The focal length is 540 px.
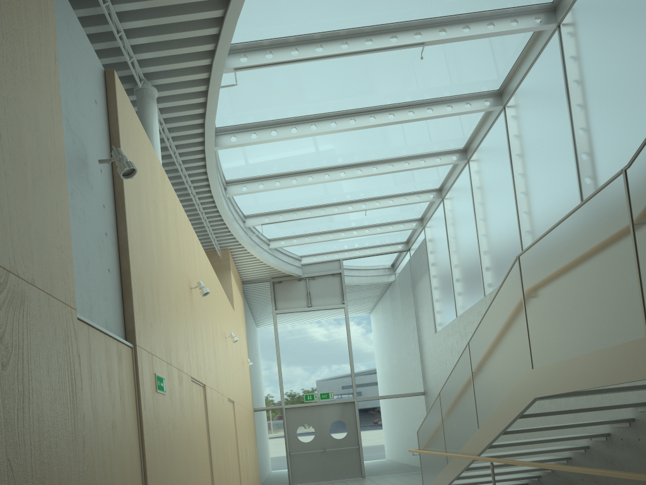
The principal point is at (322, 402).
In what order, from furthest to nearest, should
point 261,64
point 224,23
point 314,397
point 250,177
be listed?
1. point 314,397
2. point 250,177
3. point 261,64
4. point 224,23

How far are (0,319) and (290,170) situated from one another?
852 cm

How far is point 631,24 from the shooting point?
526 centimetres

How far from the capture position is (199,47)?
18.0 ft

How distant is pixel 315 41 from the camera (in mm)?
6358

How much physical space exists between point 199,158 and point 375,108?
108 inches

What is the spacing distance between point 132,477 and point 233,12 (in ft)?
14.5

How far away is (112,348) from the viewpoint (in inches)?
134

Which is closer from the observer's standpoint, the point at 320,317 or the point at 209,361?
the point at 209,361

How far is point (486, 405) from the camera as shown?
19.1 feet

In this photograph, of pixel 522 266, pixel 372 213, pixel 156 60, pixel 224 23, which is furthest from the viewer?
pixel 372 213

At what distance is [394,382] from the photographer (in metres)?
14.8

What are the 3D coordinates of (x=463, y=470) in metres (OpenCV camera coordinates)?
(1.79, 0.85, 6.83)

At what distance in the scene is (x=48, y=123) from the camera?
267 centimetres

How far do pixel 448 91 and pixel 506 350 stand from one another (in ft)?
16.3

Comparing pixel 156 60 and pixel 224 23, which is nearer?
pixel 224 23

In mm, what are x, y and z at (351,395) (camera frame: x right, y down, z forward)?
(769, -204, 14689)

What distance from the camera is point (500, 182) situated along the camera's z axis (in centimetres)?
862

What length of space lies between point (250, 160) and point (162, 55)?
3.56 metres

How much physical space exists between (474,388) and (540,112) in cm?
402

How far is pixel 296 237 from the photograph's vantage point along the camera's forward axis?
43.1 feet

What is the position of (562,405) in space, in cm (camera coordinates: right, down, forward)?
(325, 4, 727)

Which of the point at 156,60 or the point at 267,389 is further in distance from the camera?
the point at 267,389
